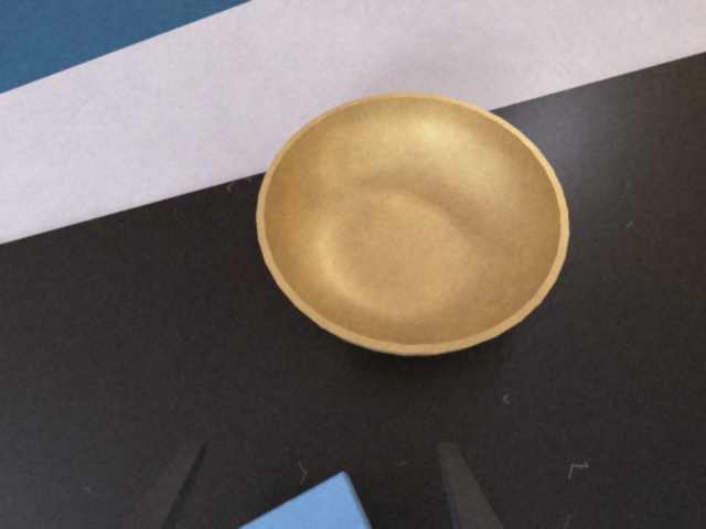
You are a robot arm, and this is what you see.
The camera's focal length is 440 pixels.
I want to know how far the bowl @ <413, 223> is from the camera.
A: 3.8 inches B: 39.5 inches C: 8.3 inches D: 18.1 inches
C
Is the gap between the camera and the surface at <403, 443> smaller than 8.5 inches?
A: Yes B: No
A
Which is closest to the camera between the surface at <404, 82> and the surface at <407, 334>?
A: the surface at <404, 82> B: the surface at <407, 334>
B
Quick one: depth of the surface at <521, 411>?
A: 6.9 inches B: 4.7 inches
A
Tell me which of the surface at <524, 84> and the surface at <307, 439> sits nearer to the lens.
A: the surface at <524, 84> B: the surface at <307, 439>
B
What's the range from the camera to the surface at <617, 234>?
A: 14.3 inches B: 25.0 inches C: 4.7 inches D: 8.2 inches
D
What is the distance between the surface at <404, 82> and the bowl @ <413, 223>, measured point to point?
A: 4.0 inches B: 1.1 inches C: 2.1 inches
A
